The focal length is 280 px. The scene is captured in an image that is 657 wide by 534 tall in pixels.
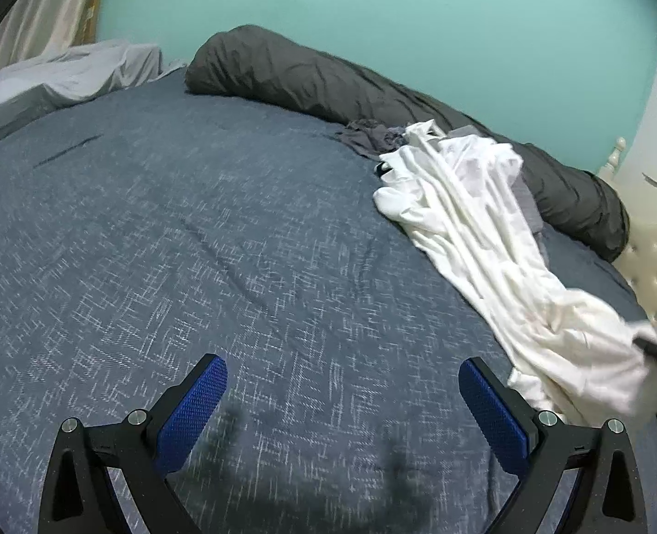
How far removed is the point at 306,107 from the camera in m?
0.689

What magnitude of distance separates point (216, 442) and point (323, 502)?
0.072 m

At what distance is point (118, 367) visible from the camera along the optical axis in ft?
0.448

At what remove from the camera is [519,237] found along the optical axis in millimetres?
352

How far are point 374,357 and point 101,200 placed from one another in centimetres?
32.5

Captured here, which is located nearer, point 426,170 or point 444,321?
point 444,321

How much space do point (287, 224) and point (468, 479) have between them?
29.9cm

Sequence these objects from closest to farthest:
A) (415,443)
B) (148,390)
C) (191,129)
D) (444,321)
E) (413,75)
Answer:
(148,390) → (415,443) → (444,321) → (191,129) → (413,75)

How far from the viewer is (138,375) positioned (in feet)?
0.459

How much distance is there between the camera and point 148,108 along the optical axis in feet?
1.632

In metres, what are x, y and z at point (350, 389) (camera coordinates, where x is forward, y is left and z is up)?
(0.188, -0.015, -0.087)

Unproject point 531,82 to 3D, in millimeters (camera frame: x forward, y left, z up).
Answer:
(724, -783, 733)

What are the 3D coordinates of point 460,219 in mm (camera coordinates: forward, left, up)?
(354, -179, 65)

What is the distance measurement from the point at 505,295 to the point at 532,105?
3.333 feet

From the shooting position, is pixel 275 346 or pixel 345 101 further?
pixel 345 101

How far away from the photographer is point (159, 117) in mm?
464

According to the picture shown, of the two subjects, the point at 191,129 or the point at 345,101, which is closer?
the point at 191,129

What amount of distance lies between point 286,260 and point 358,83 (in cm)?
67.6

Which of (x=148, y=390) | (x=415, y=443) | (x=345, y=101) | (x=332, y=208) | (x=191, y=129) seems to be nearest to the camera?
(x=148, y=390)

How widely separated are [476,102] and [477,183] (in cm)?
76.3

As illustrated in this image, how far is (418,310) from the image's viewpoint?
0.273 m

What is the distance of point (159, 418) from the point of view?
0.066 m

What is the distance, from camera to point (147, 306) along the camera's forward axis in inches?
6.93
